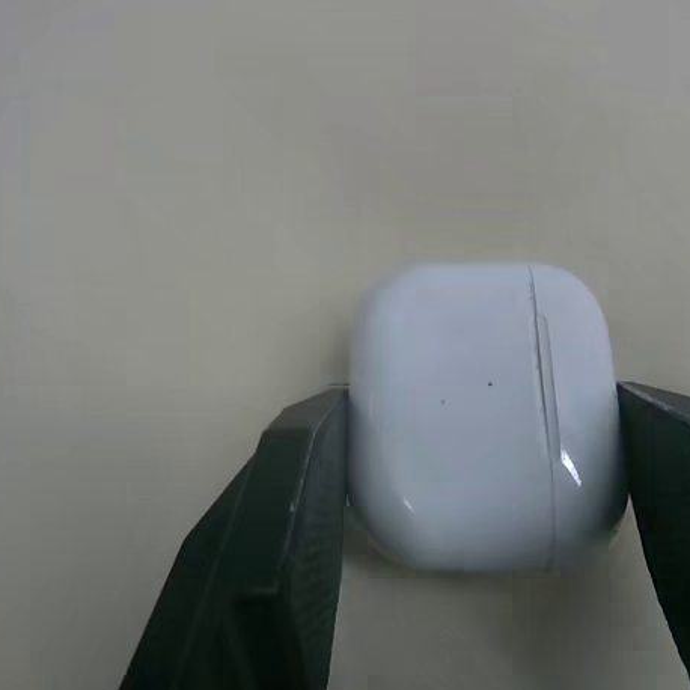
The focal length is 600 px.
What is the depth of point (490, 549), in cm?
8.4
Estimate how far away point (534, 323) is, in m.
0.096
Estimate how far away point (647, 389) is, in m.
0.090
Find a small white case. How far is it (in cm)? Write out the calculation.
Position in the image: (482, 415)
Opposite edges: (487, 262), (487, 571)
Size in the image = 571 - 262 = 309 px
True size: about 5.0 cm
Depth = focal length * true size / size in the image = 600 * 5.0 / 309 = 9.7 cm
